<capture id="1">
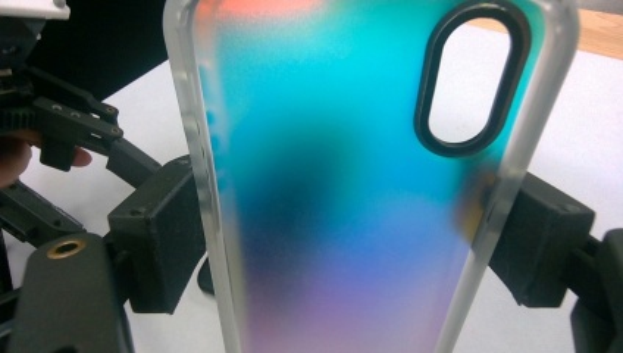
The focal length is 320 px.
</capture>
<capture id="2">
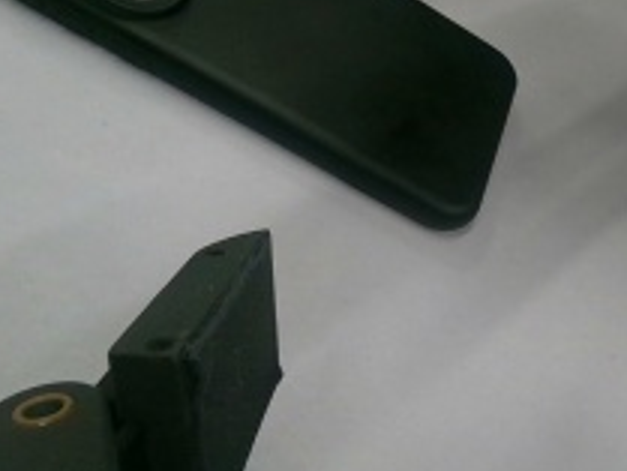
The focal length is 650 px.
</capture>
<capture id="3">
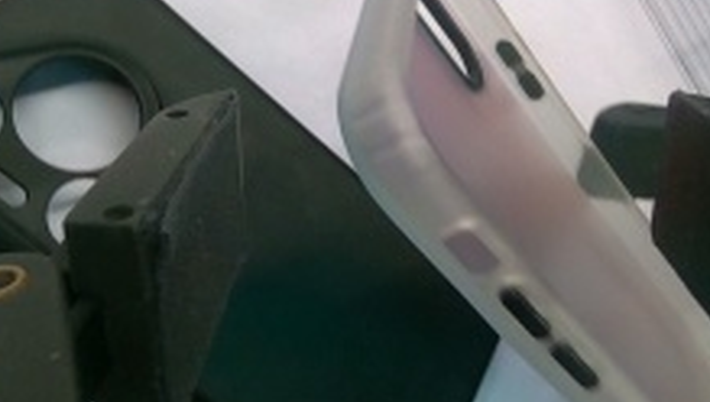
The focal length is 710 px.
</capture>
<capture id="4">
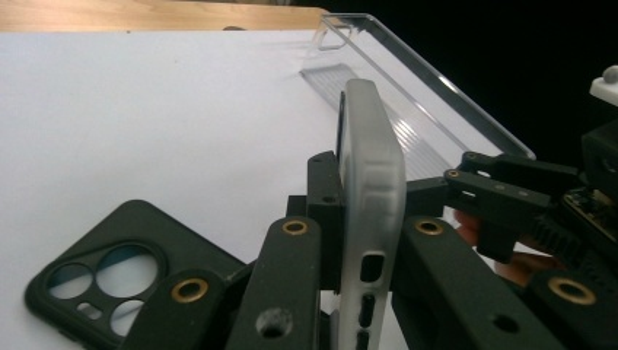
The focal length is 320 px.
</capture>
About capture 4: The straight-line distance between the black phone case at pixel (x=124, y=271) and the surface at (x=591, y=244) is 23 centimeters.
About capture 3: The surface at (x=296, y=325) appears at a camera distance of 18 centimeters.
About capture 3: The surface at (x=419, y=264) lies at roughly 21 centimeters from the camera.
